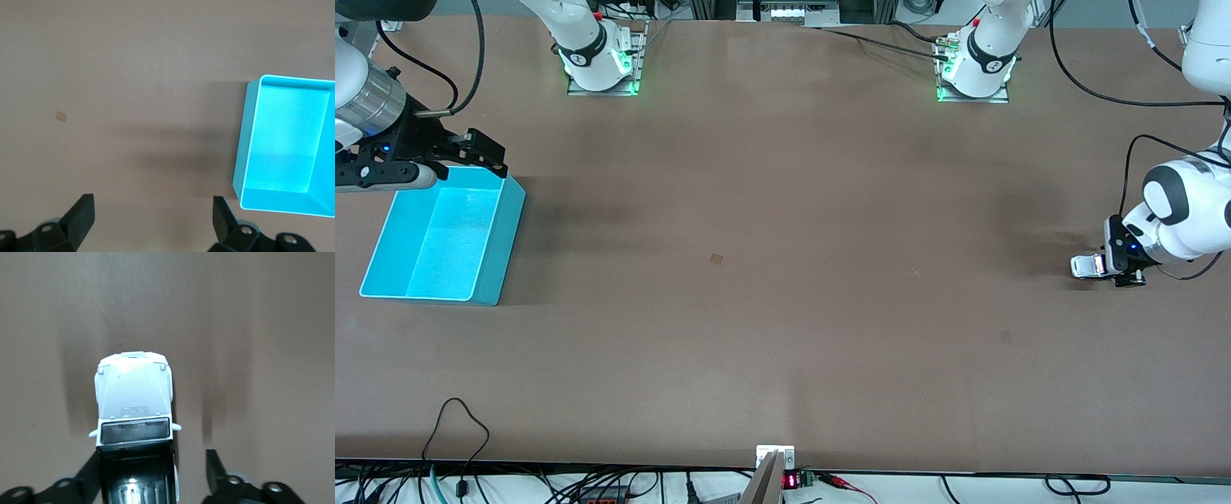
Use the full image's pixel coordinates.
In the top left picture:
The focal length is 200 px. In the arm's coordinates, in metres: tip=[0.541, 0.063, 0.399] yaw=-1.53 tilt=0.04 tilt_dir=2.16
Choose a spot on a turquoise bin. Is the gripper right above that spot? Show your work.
Turquoise bin: pixel (245, 141)
Where the gripper would land: (168, 128)
Error right in the image ≈ 0.192 m
Error up in the image ≈ -0.026 m
Image right, in the arm's axes = (cos(yaw), sin(yaw)) = (cos(-1.53), sin(-1.53)) = (0.041, -0.999)
Image up, in the arm's axes = (-sin(yaw), cos(yaw)) = (0.999, 0.041)
Move = error right * image right + error up * image up = 0.192 * (0.041, -0.999) + (-0.026) * (0.999, 0.041) = (-0.018, -0.193) m
Target = tip + move = (0.541, 0.063) + (-0.018, -0.193) = (0.523, -0.130) m
Length of the move = sqrt((-0.018)^2 + (-0.193)^2) = 0.194 m
Lined up (within 0.02 m)? 0.194 >= 0.02, so no
